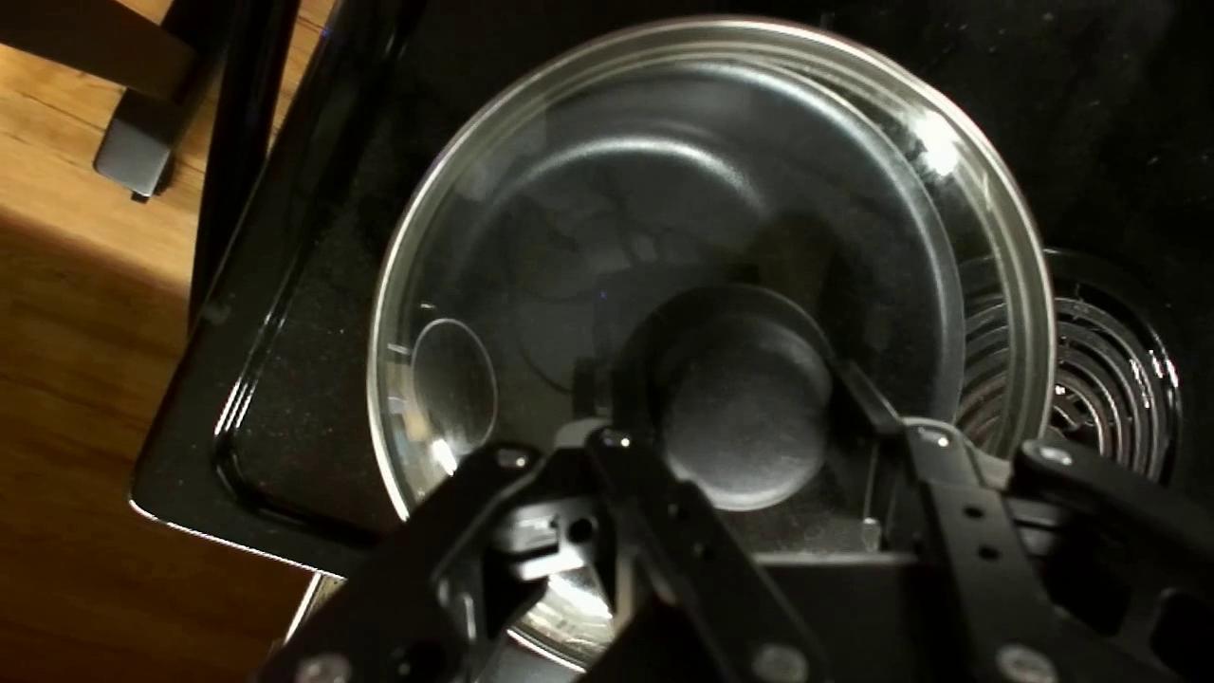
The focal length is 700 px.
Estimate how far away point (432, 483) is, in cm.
20.4
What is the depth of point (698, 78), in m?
0.19
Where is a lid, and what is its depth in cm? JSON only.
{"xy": [723, 162], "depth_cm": 20.0}
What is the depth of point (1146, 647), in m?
0.10
